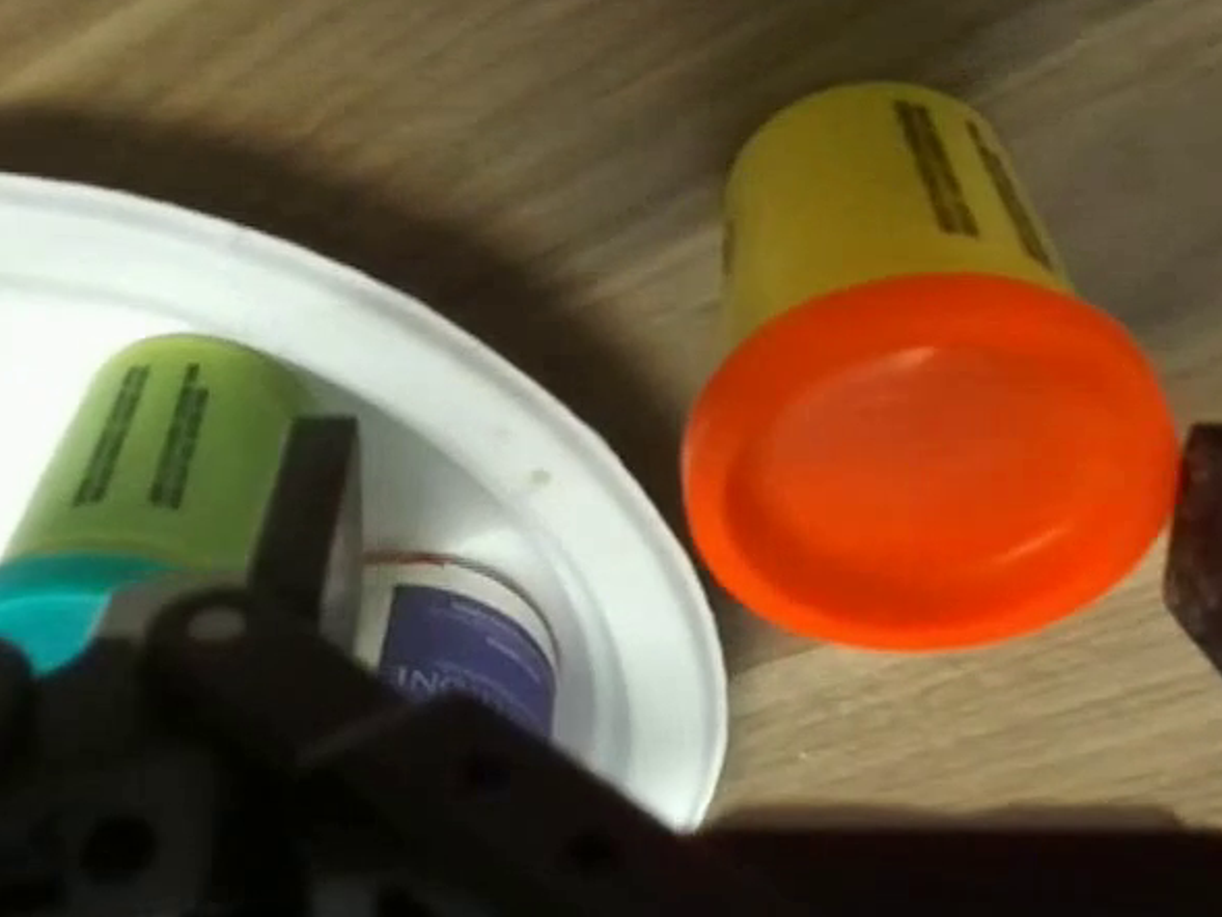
1. Determine whether the orange lid is narrower than 9 cm.
yes
2. How far away from the viewer does the orange lid sit?
16.2 cm
